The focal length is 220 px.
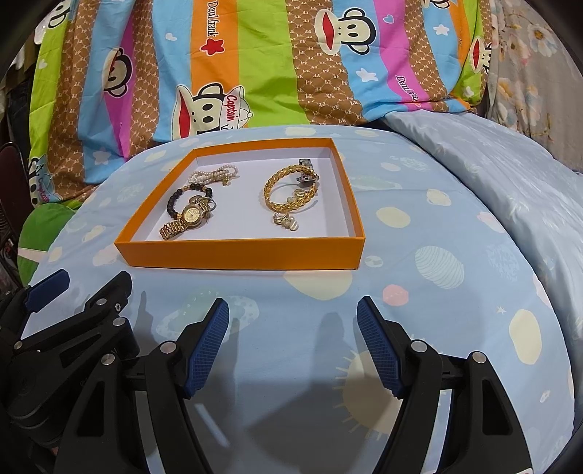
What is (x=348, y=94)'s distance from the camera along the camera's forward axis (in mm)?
475

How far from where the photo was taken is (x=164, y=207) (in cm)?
23.8

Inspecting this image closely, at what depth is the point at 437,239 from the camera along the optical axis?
18.5cm

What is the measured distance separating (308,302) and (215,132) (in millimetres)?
477

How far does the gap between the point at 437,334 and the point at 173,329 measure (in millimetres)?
181

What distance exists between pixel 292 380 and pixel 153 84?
75.8cm

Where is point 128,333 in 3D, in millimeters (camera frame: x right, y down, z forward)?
(-74, 39, 76)

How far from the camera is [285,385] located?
0.361 feet

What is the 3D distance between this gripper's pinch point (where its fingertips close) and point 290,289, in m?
0.03

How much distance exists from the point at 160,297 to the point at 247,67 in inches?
23.35

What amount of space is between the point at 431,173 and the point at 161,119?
0.65 m

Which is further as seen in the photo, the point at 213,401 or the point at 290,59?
the point at 290,59

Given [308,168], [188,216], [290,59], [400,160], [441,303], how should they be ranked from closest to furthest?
[441,303] < [188,216] < [308,168] < [400,160] < [290,59]

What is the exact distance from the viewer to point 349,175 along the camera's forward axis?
273 mm

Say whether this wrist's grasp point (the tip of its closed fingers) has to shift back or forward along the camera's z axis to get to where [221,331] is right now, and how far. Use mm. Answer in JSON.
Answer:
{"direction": "back", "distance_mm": 26}

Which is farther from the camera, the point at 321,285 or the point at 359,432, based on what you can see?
the point at 321,285

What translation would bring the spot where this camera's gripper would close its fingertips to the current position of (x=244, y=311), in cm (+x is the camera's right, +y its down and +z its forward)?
(-3.4, 0.8, 1.6)

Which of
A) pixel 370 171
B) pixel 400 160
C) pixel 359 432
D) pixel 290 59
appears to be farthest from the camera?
pixel 290 59

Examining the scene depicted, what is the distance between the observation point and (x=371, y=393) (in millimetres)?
102

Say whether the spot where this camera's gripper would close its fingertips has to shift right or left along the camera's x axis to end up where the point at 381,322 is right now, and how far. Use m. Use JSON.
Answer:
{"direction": "right", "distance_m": 0.037}

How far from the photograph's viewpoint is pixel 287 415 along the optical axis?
9.7cm

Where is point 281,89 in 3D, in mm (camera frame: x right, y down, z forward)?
(-29, -403, 486)

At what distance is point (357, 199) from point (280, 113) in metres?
0.41

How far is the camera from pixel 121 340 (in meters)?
0.07

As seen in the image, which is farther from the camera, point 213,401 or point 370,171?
point 370,171

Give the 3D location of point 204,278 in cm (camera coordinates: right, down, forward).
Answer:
(-6.9, 2.6, 16.6)

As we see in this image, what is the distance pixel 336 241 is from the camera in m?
0.15
